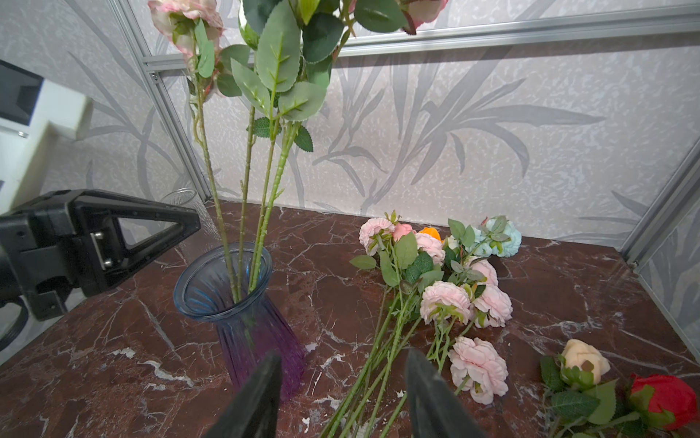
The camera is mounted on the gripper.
Input: Tell me the distance between the camera and the point at (219, 256).
Output: Approximately 301mm
Input: Judging from the image, how far is the point at (408, 72) from the point at (558, 343)?
Output: Approximately 530mm
Input: Camera-to-point at (634, 49) range?
Output: Approximately 392mm
Input: Find the distance between the point at (408, 72) and the camera.
Output: Approximately 511mm
Input: closer one? the point at (592, 181) / the point at (254, 348)
Output: The point at (254, 348)
Input: distance the point at (254, 348) and the point at (219, 256)
Output: Approximately 111mm
